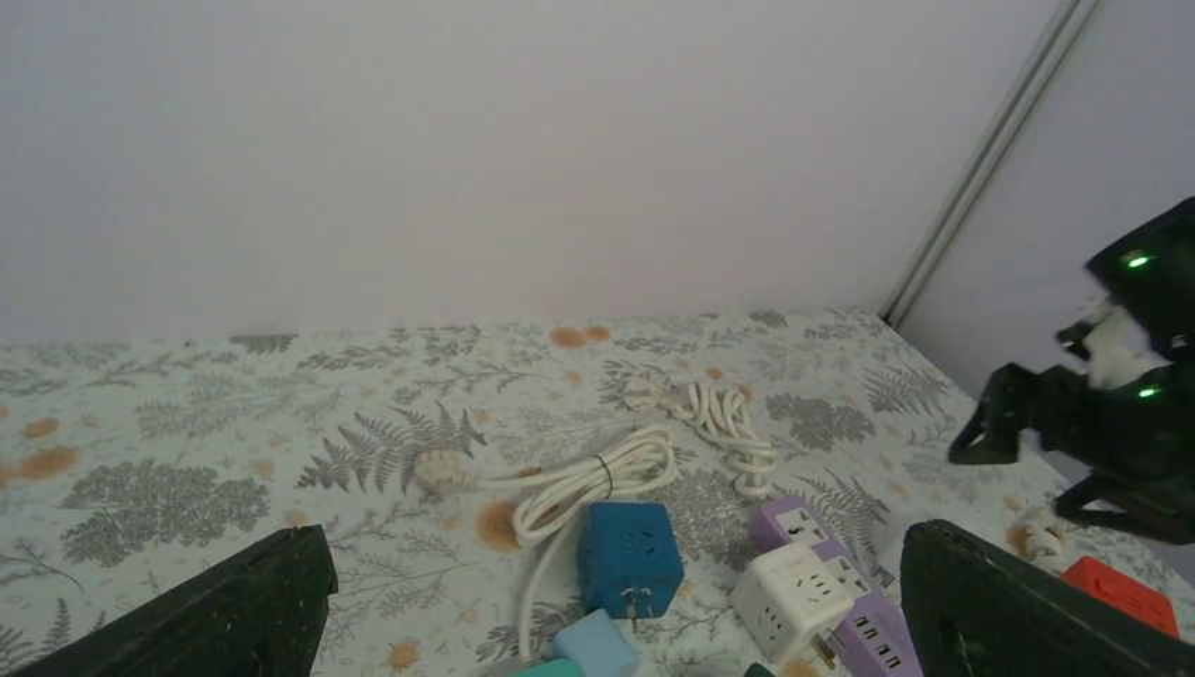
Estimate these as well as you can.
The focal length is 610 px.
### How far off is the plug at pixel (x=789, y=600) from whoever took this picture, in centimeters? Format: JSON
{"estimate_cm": 41.4}

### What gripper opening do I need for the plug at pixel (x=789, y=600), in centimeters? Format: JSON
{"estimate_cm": 7.2}

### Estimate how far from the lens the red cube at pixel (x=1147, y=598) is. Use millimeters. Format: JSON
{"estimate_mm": 441}

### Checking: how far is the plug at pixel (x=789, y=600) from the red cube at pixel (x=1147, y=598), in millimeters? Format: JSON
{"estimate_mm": 272}

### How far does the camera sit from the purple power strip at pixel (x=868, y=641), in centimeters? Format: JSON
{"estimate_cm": 43.2}

